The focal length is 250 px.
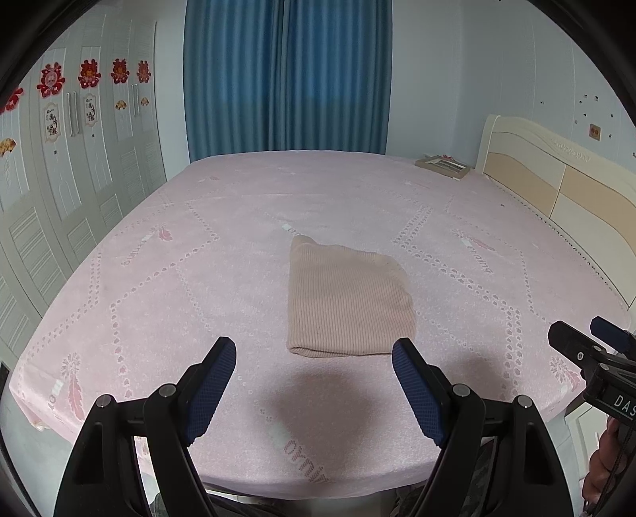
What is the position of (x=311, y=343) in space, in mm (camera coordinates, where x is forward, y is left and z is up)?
(326, 5, -92)

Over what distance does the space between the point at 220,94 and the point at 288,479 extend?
2508 mm

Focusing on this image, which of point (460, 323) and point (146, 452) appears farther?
point (460, 323)

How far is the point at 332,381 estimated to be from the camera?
1.103ft

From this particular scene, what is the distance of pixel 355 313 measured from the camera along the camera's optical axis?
0.349m

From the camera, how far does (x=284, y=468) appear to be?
0.771 feet

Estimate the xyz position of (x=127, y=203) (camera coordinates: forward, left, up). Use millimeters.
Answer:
(1541, 1565, 613)

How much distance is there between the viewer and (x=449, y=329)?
1.363 ft

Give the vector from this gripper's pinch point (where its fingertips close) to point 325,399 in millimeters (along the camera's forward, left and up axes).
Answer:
(182, -15, -137)

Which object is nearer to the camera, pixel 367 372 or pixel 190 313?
pixel 367 372

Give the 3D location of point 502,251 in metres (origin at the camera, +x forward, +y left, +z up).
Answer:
(0.656, -0.641, 0.084)

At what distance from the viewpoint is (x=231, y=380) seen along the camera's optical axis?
1.086 feet

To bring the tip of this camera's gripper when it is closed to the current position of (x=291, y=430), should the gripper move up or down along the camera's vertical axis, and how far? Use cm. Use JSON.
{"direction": "down", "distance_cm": 16.6}

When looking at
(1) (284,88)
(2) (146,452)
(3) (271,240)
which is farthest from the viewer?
(1) (284,88)

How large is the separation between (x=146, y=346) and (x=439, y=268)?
67.3cm

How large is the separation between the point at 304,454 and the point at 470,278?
0.548 m

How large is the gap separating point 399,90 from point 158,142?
242.3cm

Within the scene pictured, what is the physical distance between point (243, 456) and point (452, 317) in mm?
446

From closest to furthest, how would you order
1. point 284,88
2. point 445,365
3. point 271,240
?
point 445,365, point 271,240, point 284,88

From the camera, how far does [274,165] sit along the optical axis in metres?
1.225

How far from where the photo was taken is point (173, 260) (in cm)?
56.3

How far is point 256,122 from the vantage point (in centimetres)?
186.8

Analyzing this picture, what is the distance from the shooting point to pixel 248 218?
2.393ft

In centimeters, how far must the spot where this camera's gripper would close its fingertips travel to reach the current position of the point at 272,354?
26.2

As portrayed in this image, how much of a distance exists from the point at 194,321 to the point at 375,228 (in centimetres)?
54.6

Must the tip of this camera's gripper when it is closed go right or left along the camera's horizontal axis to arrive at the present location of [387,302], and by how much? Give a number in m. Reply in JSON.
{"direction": "right", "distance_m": 0.112}

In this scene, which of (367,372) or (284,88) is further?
(284,88)
